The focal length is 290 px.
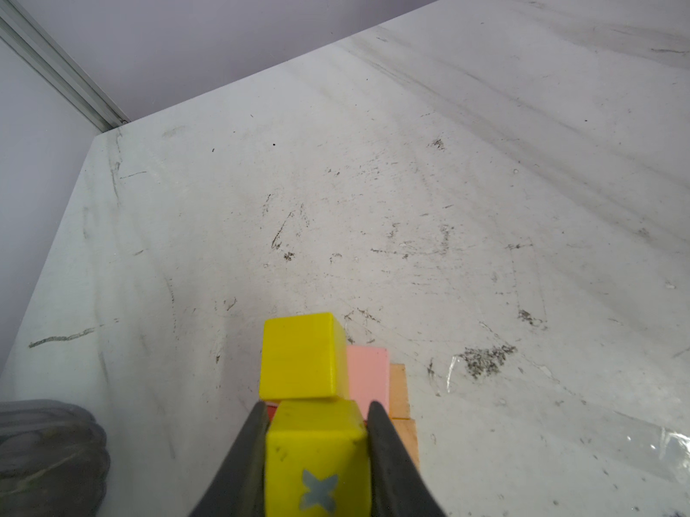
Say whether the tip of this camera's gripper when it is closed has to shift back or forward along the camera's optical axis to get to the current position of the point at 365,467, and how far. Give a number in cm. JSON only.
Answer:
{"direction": "back", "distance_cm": 1.9}

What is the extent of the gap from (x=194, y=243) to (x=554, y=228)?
0.269 meters

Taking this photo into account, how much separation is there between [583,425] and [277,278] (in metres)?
0.186

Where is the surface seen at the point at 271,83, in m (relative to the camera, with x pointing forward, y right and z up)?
(0.330, -0.088, 0.190)

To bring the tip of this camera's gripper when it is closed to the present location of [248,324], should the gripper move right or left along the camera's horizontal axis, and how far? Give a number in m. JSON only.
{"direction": "left", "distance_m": 0.061}

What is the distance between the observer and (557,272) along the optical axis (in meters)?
0.180

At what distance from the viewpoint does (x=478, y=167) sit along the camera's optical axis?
8.76 inches

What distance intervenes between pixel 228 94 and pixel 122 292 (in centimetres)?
24.2

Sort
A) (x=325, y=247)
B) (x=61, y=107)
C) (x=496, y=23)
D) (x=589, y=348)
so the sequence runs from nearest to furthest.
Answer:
1. (x=589, y=348)
2. (x=325, y=247)
3. (x=496, y=23)
4. (x=61, y=107)

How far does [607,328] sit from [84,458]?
30.6 cm

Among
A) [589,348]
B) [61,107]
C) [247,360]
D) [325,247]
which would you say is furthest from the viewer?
[61,107]

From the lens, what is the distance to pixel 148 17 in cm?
34.2

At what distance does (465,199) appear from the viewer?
21.3 cm

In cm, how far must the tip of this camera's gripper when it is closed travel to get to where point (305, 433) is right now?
2.0

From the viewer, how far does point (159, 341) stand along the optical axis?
0.212 metres

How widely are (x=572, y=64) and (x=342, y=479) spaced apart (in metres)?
0.316

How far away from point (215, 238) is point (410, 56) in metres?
0.253

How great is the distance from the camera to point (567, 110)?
229 mm

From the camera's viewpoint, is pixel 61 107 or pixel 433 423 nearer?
pixel 433 423

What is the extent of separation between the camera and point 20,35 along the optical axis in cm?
30.3

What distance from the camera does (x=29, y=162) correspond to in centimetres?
30.3

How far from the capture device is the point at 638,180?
195mm

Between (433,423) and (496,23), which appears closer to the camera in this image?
(433,423)

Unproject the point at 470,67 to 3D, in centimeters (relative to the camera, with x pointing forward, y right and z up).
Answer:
(26.9, 11.0, 16.0)

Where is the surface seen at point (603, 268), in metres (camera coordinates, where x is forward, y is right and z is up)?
(0.177, 0.143, -0.005)

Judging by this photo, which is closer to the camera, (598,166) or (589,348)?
(589,348)

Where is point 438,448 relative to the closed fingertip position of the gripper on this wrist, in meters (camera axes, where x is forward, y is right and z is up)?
(0.060, 0.056, -0.040)
